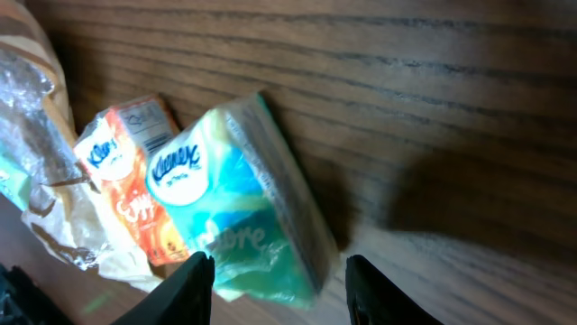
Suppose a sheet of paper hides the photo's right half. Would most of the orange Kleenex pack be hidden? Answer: no
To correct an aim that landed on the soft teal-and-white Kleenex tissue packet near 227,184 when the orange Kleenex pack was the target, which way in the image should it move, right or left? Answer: left
